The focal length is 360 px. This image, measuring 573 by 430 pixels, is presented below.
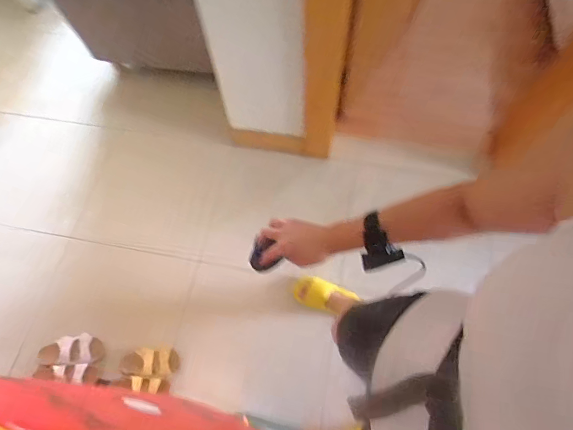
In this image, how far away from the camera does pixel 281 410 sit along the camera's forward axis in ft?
4.00

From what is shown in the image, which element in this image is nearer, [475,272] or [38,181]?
[475,272]

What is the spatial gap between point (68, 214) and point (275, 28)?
124.3cm

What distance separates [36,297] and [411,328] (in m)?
1.52

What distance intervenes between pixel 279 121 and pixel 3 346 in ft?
4.73

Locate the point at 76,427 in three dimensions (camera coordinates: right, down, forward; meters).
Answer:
(-0.161, 0.163, 0.276)

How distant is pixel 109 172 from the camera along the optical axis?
5.718 ft

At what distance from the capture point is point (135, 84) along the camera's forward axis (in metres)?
1.71

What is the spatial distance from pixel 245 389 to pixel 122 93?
1.44 meters

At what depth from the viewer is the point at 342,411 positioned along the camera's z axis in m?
1.24

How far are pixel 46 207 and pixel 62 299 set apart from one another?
0.48 meters

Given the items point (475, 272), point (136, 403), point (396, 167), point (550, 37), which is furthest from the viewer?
point (550, 37)

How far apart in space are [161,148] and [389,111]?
115.3 cm

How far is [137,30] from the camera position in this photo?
1.57m

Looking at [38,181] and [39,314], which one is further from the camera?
[38,181]

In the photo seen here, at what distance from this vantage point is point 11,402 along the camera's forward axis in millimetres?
293

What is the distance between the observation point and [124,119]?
1.72 meters

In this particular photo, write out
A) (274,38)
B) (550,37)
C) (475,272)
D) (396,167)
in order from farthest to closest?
(550,37)
(396,167)
(274,38)
(475,272)

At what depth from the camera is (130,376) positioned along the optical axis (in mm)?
1300

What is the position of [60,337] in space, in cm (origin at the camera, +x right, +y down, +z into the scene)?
(-86.7, 46.9, 137.6)

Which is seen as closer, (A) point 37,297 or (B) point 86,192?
(A) point 37,297

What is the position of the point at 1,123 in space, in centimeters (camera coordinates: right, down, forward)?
(-149.5, -48.1, 187.0)

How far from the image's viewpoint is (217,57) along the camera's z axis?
1422 millimetres
